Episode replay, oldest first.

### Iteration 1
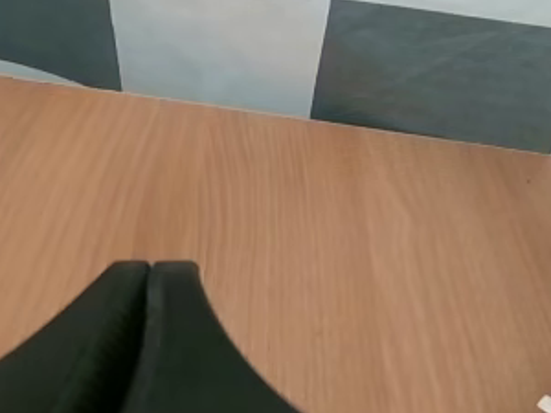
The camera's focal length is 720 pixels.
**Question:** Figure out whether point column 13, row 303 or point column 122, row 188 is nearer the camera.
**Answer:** point column 13, row 303


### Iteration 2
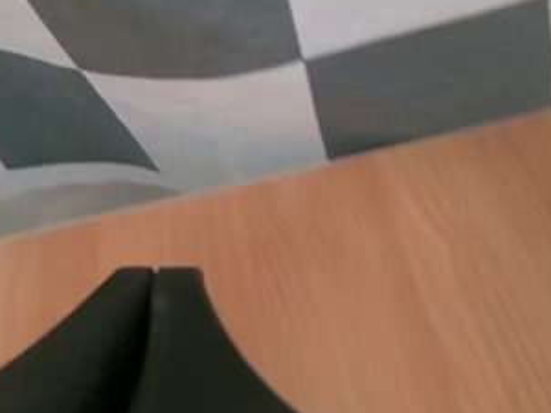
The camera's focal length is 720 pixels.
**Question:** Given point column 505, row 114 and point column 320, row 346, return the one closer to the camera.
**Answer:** point column 320, row 346

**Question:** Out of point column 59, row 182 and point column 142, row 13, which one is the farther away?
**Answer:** point column 59, row 182

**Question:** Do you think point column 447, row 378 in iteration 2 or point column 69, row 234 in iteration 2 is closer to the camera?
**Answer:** point column 447, row 378 in iteration 2


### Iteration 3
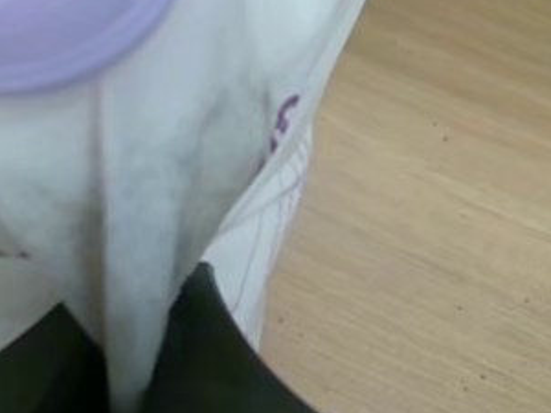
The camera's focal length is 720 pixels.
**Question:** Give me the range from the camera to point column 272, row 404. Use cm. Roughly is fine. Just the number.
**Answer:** 8

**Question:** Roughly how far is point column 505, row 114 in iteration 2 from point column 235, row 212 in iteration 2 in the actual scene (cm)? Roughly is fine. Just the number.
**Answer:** 19


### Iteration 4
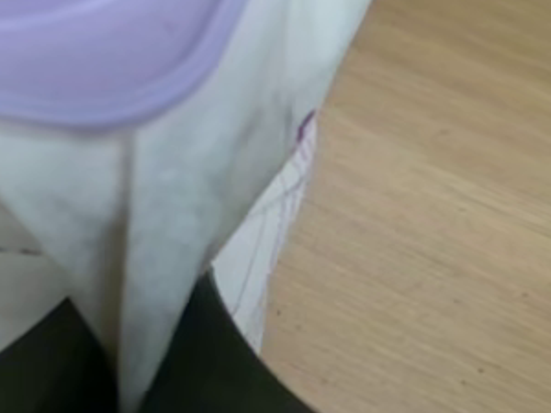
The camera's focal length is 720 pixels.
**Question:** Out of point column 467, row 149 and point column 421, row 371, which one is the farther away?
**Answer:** point column 467, row 149

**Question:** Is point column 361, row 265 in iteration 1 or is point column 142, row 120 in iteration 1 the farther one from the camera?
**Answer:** point column 142, row 120 in iteration 1


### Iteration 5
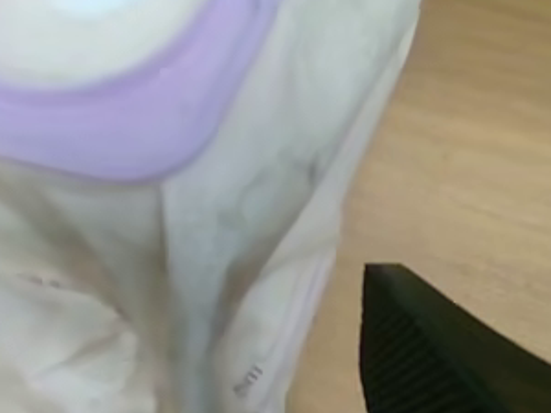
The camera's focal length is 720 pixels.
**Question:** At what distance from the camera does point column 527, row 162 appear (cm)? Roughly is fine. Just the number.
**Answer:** 22

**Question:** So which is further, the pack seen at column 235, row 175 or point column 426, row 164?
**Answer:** point column 426, row 164

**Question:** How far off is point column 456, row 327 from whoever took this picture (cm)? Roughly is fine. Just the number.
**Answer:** 9

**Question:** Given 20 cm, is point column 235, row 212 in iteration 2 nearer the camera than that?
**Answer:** no

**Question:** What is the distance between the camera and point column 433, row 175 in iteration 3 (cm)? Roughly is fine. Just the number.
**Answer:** 17

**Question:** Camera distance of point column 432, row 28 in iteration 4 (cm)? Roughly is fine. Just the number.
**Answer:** 19

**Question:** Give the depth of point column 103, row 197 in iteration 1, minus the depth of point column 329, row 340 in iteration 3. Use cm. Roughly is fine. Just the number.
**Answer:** 21

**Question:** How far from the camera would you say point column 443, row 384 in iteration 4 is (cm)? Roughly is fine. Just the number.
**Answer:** 16

